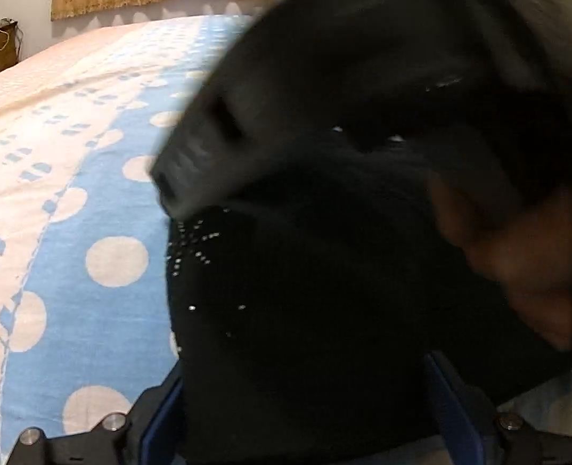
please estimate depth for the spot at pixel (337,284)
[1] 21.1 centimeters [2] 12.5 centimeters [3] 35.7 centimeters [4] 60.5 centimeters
2
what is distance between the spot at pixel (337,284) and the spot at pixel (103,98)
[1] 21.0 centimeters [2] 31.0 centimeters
2
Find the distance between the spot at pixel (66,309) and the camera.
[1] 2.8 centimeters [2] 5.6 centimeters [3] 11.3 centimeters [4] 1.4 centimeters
3
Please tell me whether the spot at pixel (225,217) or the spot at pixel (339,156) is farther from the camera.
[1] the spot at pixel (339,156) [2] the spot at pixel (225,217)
1
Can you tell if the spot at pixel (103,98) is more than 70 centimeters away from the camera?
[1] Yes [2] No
2
